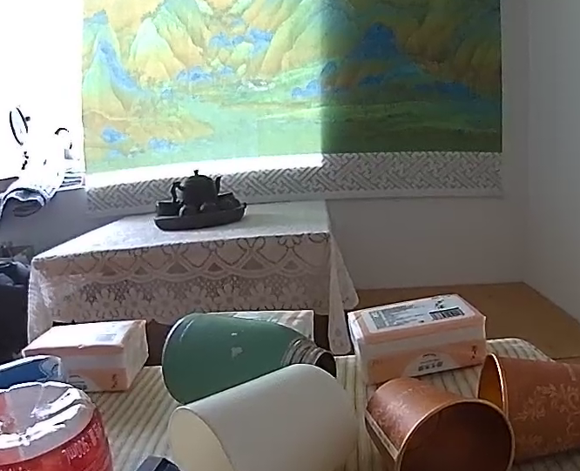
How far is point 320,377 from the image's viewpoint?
31.8cm

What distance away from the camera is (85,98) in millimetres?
1785

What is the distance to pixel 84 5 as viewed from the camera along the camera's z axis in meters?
1.725

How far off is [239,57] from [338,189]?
566mm

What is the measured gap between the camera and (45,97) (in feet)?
7.948

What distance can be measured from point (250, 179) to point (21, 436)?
1619mm

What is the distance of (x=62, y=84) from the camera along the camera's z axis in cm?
240.5

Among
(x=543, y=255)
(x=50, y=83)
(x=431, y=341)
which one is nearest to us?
(x=431, y=341)

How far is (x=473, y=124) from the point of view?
5.721 ft

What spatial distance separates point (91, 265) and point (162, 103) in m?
0.796

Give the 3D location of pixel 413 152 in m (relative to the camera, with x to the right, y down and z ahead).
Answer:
(0.406, -0.284, 1.770)

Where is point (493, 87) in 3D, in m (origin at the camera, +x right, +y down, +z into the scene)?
(0.675, -0.529, 1.717)

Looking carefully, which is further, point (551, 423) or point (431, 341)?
point (431, 341)

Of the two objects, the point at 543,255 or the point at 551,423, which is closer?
the point at 551,423

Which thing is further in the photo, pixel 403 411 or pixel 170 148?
pixel 170 148

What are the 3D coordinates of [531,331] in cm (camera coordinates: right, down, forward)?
(65.8, 25.4, 135.0)

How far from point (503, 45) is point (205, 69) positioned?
1.012 m

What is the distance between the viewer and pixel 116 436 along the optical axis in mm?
388

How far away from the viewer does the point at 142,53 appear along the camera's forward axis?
5.750ft

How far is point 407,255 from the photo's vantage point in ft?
6.005

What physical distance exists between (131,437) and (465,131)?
162.3cm

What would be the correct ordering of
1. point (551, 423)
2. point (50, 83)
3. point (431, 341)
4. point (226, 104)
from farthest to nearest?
point (50, 83)
point (226, 104)
point (431, 341)
point (551, 423)

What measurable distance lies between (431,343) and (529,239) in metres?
1.491
